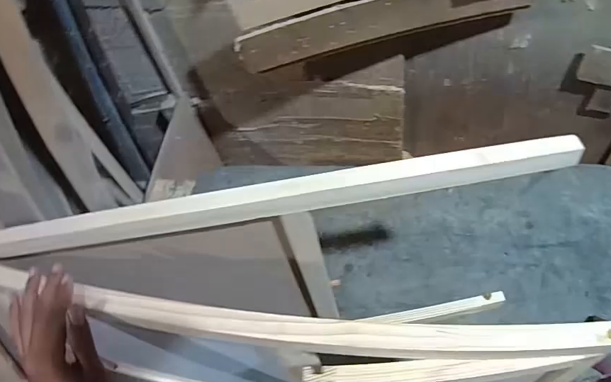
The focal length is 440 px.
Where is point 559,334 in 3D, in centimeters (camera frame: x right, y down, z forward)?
(18.2, 10.7, 27.1)

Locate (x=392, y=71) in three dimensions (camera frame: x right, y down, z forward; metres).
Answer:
(0.185, -0.260, 0.919)

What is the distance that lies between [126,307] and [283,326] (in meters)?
0.132

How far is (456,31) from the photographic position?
2.627 ft

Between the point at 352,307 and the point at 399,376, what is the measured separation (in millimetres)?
426

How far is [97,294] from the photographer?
13.27 inches

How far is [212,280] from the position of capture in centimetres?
68.8

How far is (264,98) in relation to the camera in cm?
108.2

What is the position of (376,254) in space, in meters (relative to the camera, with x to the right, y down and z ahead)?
(0.123, 0.111, 0.765)

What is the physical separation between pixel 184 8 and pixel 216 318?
2.411ft

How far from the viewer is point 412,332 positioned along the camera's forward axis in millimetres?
293

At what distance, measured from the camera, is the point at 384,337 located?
298 mm

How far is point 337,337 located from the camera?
30.2 centimetres

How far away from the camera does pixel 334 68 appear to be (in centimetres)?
93.7

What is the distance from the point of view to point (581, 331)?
0.872 ft

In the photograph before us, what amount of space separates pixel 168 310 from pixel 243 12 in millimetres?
535
